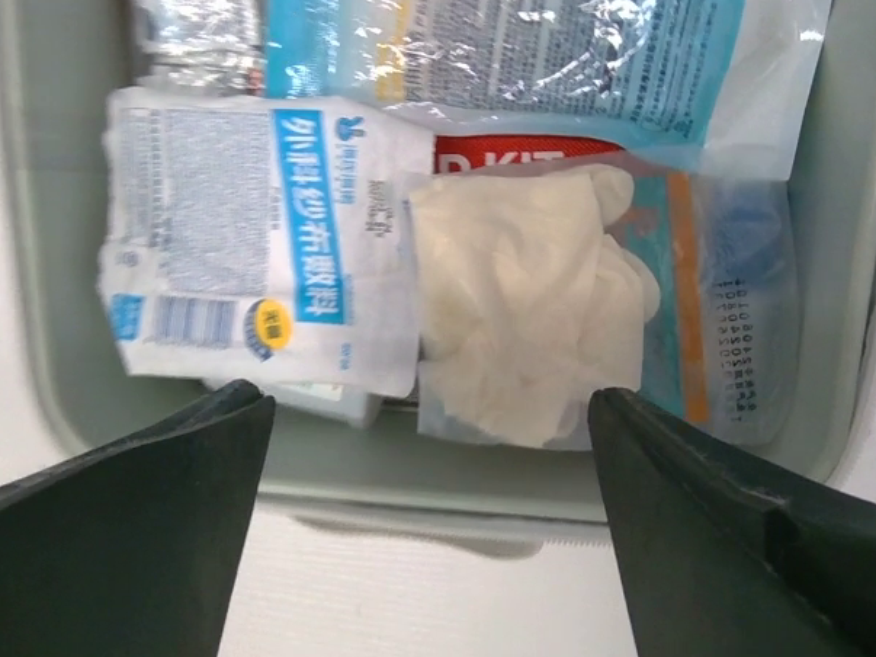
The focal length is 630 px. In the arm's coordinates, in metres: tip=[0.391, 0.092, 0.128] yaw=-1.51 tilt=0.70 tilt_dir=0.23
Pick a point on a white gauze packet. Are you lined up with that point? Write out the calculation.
White gauze packet: pixel (257, 255)
Spot straight below the gripper: (453, 344)
Error right in the image ≈ -0.068 m
Error up in the image ≈ 0.025 m
Image right, in the arm's axes = (cos(yaw), sin(yaw)) = (cos(-1.51), sin(-1.51)) = (0.061, -0.998)
Image up, in the arm's axes = (-sin(yaw), cos(yaw)) = (0.998, 0.061)
Move = error right * image right + error up * image up = -0.068 * (0.061, -0.998) + 0.025 * (0.998, 0.061) = (0.021, 0.069) m
New position = tip + move = (0.391, 0.092) + (0.021, 0.069) = (0.412, 0.161) m
Length of the move = sqrt(0.021^2 + 0.069^2) = 0.072 m
Lined up (within 0.02 m)? 0.072 >= 0.02, so no
